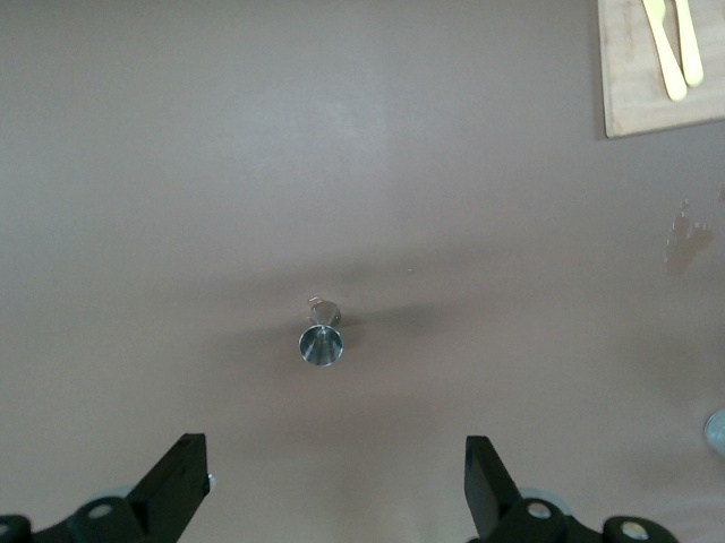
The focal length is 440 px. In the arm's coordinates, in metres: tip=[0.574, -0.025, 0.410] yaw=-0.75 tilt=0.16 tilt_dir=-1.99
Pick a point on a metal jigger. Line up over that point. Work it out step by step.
Metal jigger: pixel (321, 344)
Going straight down, the gripper lands at: (340, 248)
Gap right in the image ~ -0.024 m
Gap up in the image ~ -0.088 m
Image right, in the arm's axes = (cos(yaw), sin(yaw)) = (cos(-0.75), sin(-0.75)) = (0.732, -0.682)
Image up, in the arm's axes = (-sin(yaw), cos(yaw)) = (0.682, 0.732)
Move = gap right * image right + gap up * image up = -0.024 * (0.732, -0.682) + (-0.088) * (0.682, 0.732) = (-0.078, -0.048) m
Goal = tip + move = (0.574, -0.025) + (-0.078, -0.048) = (0.496, -0.073) m
Distance to move = sqrt((-0.078)**2 + (-0.048)**2) = 0.092 m
Already lined up (within 0.02 m)? 0.092 >= 0.02, so no
